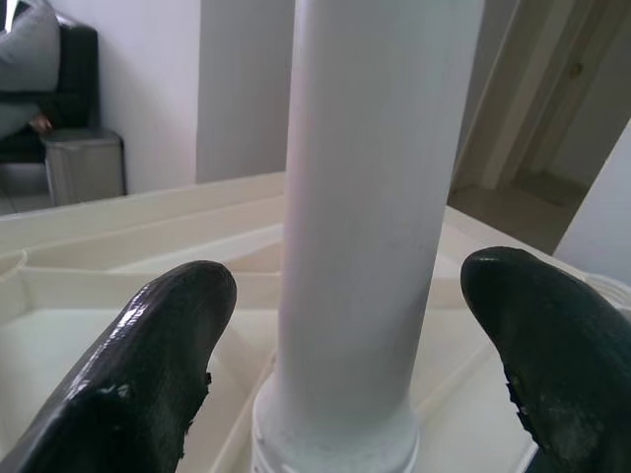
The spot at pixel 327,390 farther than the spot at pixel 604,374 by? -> Around 3.3 cm, I think.
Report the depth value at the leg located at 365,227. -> That's 8.1 cm.
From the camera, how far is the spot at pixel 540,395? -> Roughly 7.1 cm.
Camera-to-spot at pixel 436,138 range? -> Looks like 7.9 cm.
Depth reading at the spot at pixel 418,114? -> The camera is 7.5 cm from the spot at pixel 418,114.
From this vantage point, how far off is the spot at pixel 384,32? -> Roughly 6.9 cm.
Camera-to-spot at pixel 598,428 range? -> Around 6.1 cm.
